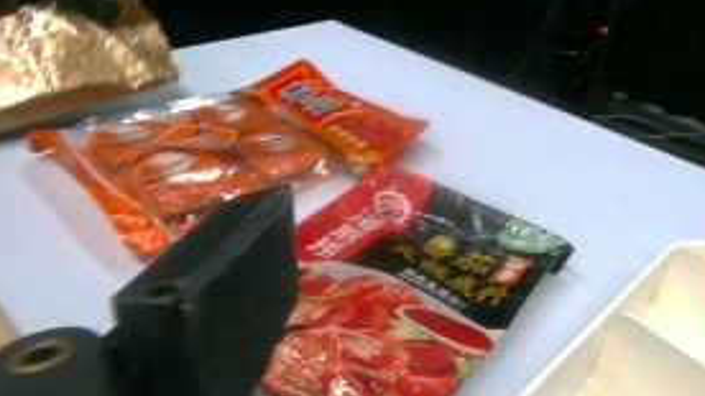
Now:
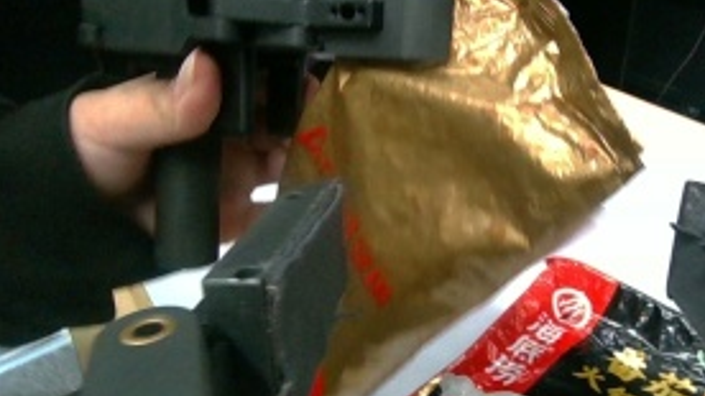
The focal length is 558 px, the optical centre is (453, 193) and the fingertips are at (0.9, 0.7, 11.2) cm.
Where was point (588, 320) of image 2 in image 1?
[407, 215]
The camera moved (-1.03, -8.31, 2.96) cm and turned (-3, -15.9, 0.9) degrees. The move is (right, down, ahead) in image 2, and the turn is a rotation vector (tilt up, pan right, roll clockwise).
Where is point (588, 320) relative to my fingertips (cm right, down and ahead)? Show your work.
Match in image 1: (407, 215)
Lens distortion: small
Corrected for the turn = (407, 215) rotated by (3, 15.9, -0.9) degrees = (563, 185)
Parallax in y = 185 - 320 = -135 px
Pixels from centre = 185 - 193 = -8 px
Depth = (focal length · move down - pixels from centre · move ahead) / parallax = (558 · (-8.31) - (-8) · 2.96) / (-135) = (-4636.98 - (-23.68)) / (-135) = -4613.3 / (-135) = 34.2 cm
Right of the camera = (x - centre x) · depth / focal length = (588 - 453) · 34.2 / 558 = 8.3 cm
Down from the camera = (y - centre y) · depth / focal length = (320 - 193) · 34.2 / 558 = 7.8 cm
Offset = (right, down, depth) - fingertips = (8.3, 7.8, 34.2) - (0.9, 0.7, 11.2) = (7.4, 7.1, 23.0) cm
Is that point where the fingertips would close? no
